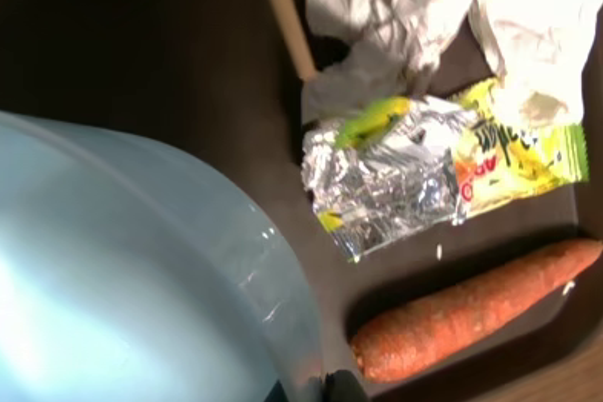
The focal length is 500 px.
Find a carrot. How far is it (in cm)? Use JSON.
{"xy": [425, 330], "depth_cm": 19.9}
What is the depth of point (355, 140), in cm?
14.9
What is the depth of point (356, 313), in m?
0.218
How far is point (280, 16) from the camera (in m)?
0.125
